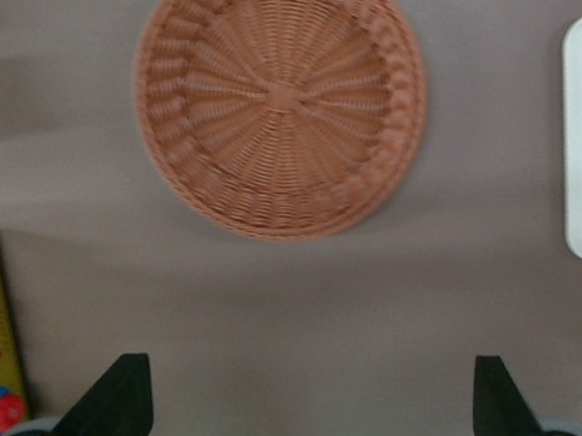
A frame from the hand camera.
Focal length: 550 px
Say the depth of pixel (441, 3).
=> It's 54.1cm away.
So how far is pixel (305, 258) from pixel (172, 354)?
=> Approximately 21.3cm.
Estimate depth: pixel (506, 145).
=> Looks like 56.9cm.
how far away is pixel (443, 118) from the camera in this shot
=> It's about 57.3cm away.
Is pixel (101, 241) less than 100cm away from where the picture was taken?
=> Yes.
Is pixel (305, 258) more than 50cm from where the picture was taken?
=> Yes.
